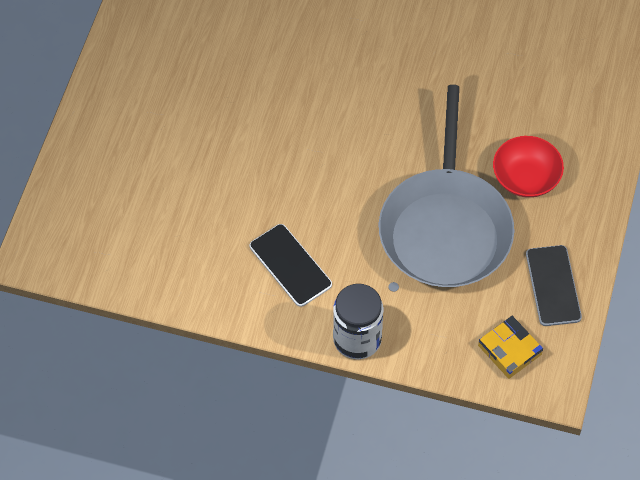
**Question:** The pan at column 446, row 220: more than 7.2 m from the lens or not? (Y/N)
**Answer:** N

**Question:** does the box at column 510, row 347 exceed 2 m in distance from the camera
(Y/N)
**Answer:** Y

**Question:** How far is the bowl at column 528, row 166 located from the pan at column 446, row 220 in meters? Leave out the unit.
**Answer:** 0.19

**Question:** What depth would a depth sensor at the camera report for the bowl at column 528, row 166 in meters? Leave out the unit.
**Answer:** 3.34

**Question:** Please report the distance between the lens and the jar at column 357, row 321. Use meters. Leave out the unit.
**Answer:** 3.04

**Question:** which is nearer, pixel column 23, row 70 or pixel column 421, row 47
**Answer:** pixel column 421, row 47

